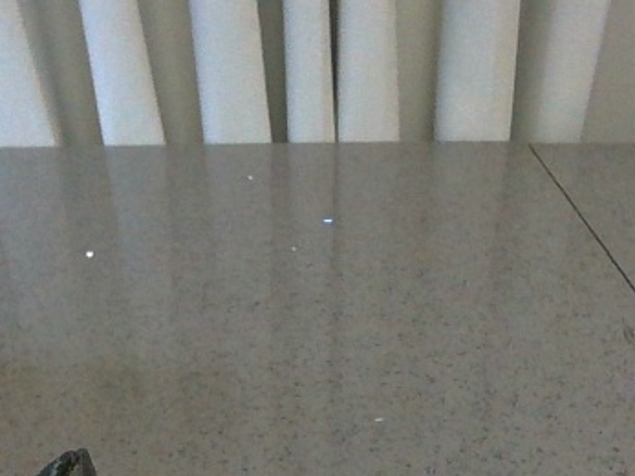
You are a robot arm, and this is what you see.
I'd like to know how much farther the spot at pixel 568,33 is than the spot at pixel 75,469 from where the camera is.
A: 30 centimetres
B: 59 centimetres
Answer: B
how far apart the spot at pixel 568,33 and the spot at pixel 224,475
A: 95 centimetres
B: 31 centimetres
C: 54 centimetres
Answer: C
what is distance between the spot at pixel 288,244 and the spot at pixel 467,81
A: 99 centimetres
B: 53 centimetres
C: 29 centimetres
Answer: C
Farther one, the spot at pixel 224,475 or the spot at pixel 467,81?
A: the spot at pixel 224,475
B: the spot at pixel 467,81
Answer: B
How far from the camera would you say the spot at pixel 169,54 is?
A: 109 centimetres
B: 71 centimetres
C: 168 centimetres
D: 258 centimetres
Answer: B
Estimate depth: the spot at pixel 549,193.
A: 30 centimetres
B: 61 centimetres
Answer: B
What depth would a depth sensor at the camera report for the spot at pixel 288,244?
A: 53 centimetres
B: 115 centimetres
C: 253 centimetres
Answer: A
